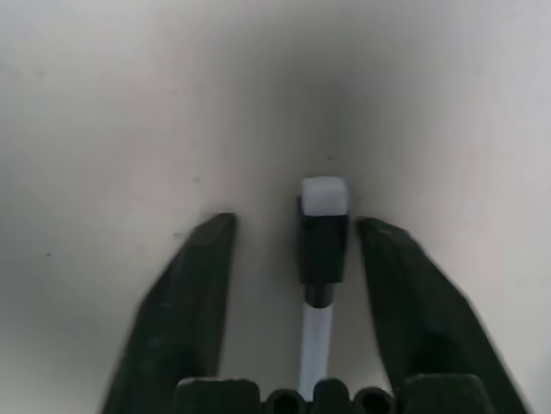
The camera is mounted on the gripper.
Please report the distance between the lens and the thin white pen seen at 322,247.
11.3 centimetres.
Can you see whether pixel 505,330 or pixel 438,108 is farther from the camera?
Pixel 505,330.
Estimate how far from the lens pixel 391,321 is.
9.6 centimetres.
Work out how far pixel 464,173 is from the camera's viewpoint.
11.7 centimetres.
